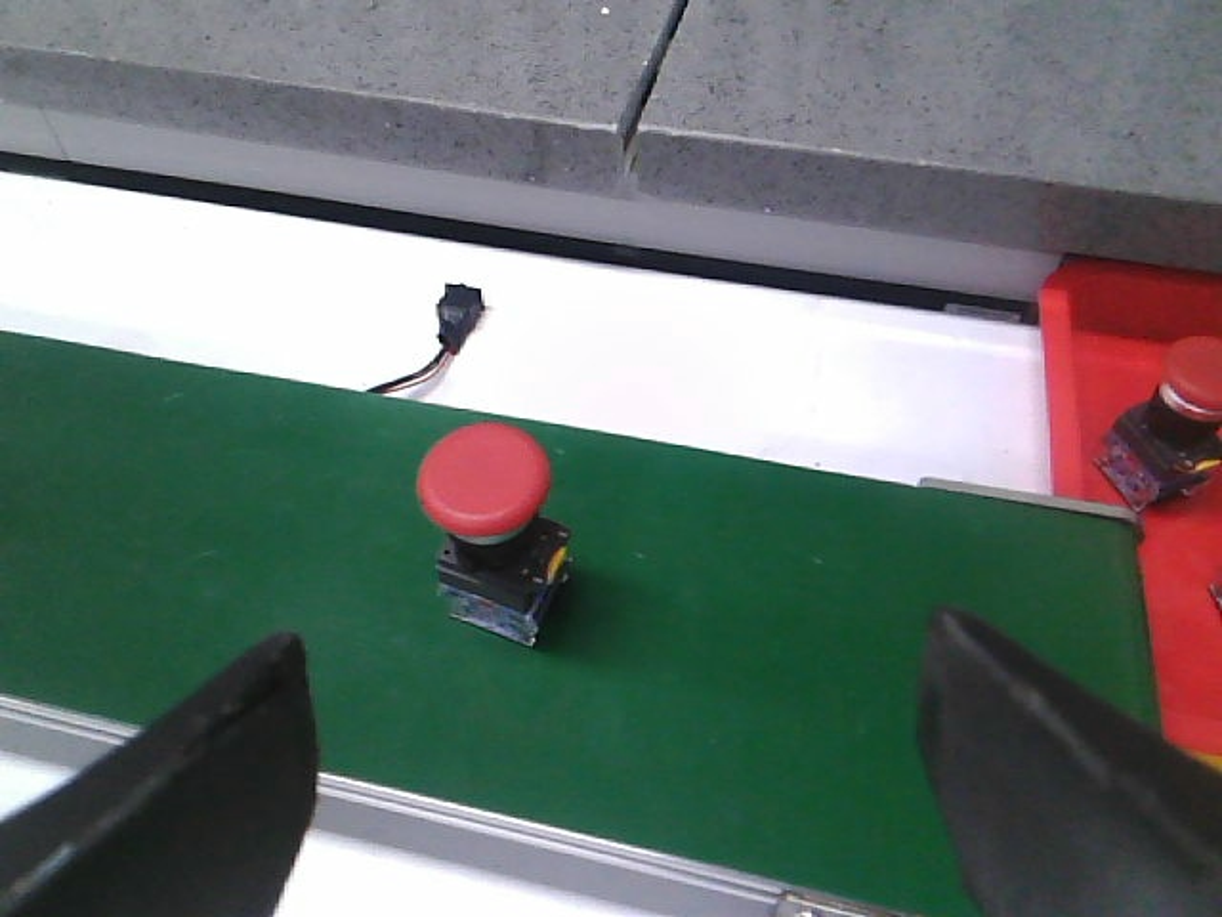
the red button at 485,478 measured width	3.5 cm
measured depth of the red tray at 1114,316	47.6 cm
